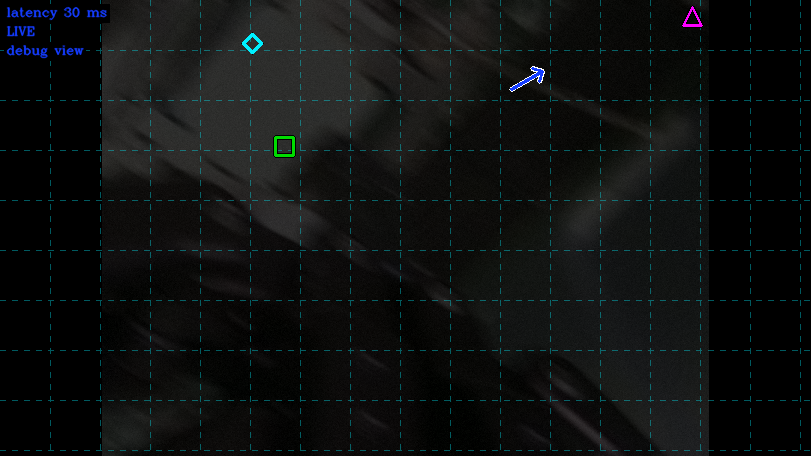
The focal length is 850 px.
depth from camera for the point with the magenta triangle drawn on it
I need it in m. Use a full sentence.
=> In camera coordinates, the point with the magenta triangle drawn on it has a depth of 0.223 m.
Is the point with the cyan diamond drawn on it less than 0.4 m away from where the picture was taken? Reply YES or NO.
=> YES.
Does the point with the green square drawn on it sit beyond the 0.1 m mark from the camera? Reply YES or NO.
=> YES.
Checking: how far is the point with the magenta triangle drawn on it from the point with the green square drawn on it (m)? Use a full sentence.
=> Taking depth into account, the point with the magenta triangle drawn on it and the point with the green square drawn on it are 0.108 m apart.
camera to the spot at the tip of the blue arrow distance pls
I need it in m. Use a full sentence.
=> The spot at the tip of the blue arrow lies at roughly 0.234 m from the camera.
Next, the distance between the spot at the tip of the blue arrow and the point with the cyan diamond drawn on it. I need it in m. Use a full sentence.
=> Between the spot at the tip of the blue arrow and the point with the cyan diamond drawn on it, the distance is 0.078 m.
